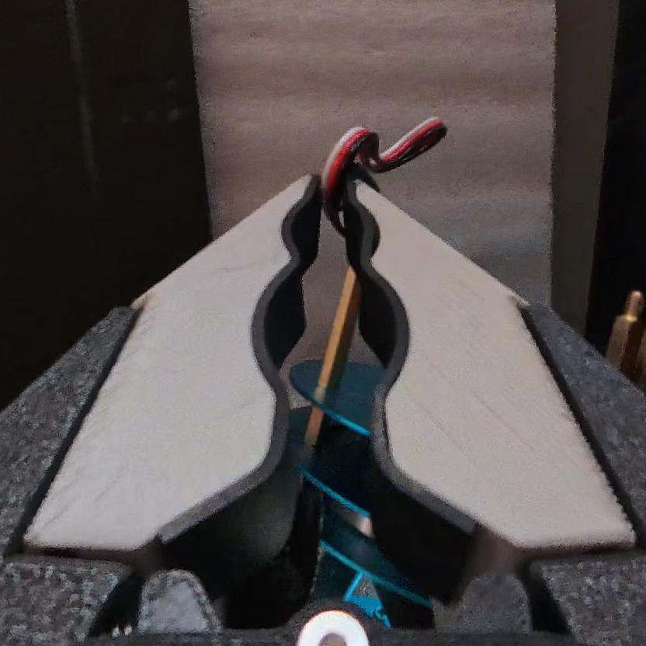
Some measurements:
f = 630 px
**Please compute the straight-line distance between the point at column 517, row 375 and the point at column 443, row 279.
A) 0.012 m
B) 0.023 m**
B) 0.023 m

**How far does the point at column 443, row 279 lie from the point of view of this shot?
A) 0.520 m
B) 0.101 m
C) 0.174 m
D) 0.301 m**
B) 0.101 m

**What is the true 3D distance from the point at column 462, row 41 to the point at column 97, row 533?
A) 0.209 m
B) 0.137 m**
A) 0.209 m

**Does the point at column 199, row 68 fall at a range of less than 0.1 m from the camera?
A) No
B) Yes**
A) No

